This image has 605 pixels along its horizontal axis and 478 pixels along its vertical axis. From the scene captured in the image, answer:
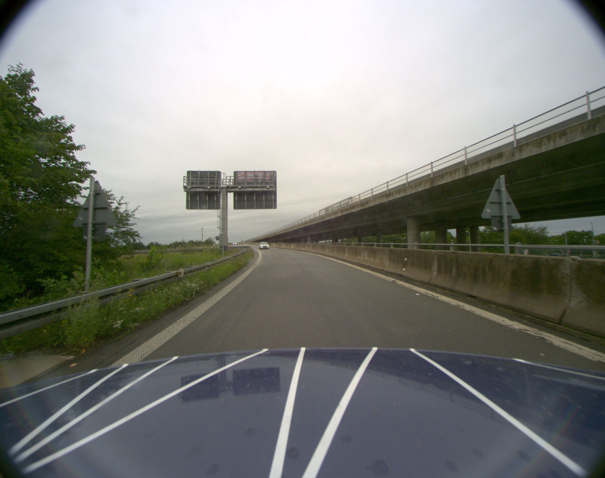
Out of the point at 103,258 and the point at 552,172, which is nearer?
the point at 103,258

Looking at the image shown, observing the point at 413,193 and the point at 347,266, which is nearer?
the point at 347,266

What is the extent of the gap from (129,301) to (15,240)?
3.08 m

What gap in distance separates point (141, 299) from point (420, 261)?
7.82 m

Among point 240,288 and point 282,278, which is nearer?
point 240,288

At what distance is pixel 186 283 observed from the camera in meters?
6.64

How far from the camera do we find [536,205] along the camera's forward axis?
17707 mm

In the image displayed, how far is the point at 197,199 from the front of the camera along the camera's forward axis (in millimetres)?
23273

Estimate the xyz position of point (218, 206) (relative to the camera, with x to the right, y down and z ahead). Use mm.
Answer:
(-8575, -3539, 21395)

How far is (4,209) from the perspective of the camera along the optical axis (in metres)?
4.81

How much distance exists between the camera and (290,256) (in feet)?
72.6

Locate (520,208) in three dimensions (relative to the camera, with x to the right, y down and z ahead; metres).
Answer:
(18.90, -2.89, 18.56)

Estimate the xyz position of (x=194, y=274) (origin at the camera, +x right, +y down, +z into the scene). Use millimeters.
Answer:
(-3971, 1197, 7706)

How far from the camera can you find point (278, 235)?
242 ft

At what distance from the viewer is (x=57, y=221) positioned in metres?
5.22

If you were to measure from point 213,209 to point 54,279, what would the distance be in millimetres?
18642

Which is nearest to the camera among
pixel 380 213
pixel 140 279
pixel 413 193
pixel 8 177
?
pixel 8 177

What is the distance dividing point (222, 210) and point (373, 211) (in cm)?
1614

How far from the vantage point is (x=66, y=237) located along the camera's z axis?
17.3ft

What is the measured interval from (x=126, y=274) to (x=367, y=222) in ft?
82.6

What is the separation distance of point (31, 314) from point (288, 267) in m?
10.3

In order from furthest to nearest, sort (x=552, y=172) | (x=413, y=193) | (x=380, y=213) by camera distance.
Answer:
1. (x=380, y=213)
2. (x=413, y=193)
3. (x=552, y=172)

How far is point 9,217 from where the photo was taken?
15.3 ft
